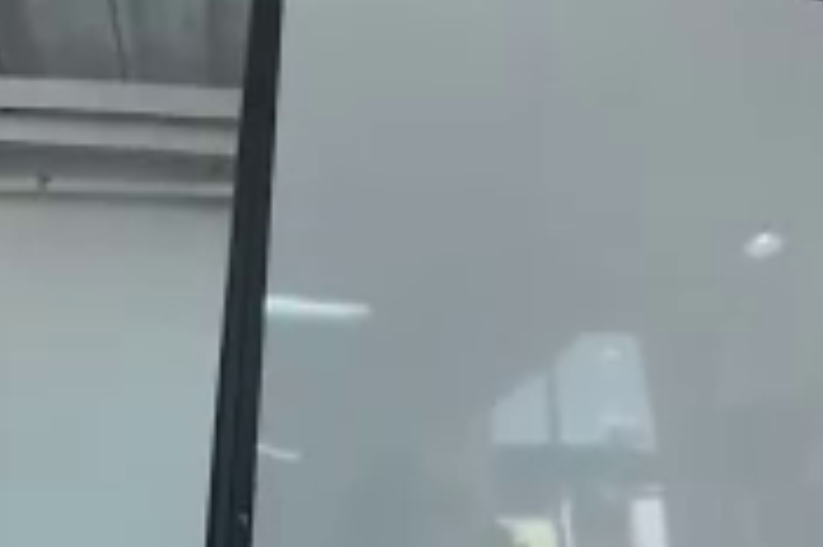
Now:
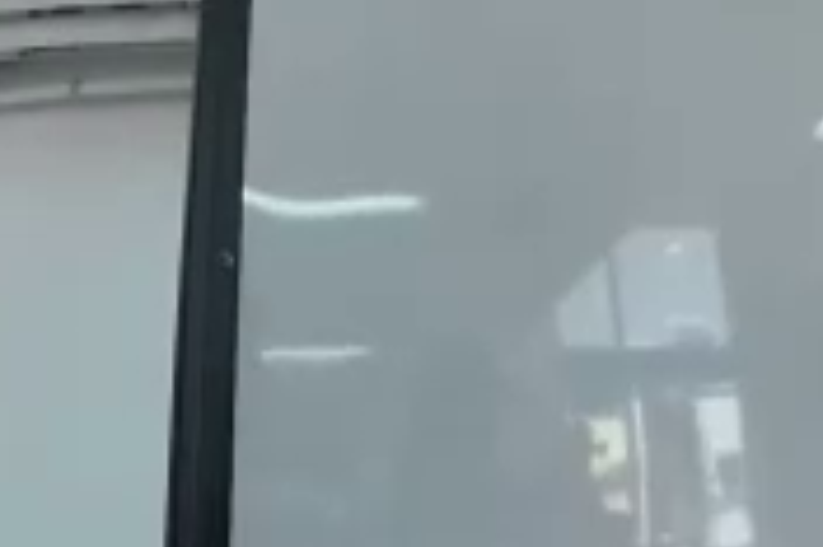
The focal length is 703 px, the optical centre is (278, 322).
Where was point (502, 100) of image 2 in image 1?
[455, 395]
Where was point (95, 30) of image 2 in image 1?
[68, 132]
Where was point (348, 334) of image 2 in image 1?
out of view
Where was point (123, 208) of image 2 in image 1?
[82, 304]
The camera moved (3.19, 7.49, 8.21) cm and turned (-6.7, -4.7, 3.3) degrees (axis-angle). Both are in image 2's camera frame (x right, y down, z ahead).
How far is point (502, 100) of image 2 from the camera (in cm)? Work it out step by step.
In image 1: (455, 395)
Lens distortion: too large to triangulate
Estimated depth ≈ 25.5 cm
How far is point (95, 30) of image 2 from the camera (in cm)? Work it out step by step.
In image 1: (68, 132)
Lens distortion: too large to triangulate
Estimated depth ≈ 206.4 cm
